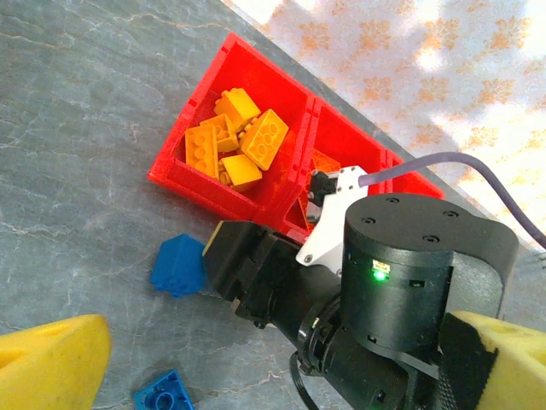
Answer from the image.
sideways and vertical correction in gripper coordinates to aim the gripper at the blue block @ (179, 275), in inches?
3.0in to the left; 3.8in down.
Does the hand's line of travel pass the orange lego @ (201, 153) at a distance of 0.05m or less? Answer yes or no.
No.
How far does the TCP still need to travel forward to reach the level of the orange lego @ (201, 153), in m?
0.267m.
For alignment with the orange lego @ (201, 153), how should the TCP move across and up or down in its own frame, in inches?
2.9in to the left; 1.2in down.
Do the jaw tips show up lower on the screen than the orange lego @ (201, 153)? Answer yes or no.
Yes.
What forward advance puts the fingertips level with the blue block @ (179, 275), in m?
0.148m.
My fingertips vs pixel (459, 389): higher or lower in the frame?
Higher.
